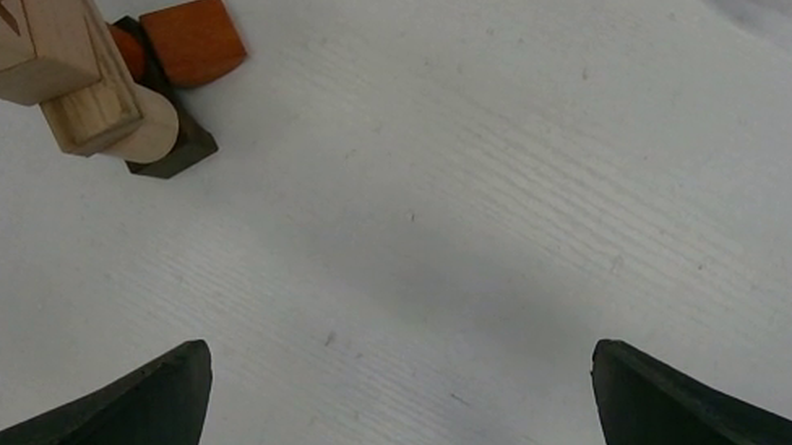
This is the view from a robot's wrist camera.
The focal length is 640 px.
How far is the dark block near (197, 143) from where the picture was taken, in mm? The depth is 269 millimetres.
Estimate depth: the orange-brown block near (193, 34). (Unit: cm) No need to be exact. The depth is 27 centimetres.
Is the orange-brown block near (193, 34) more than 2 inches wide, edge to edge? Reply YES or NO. NO
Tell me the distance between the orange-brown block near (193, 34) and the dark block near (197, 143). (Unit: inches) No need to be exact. I'd say 2 inches.
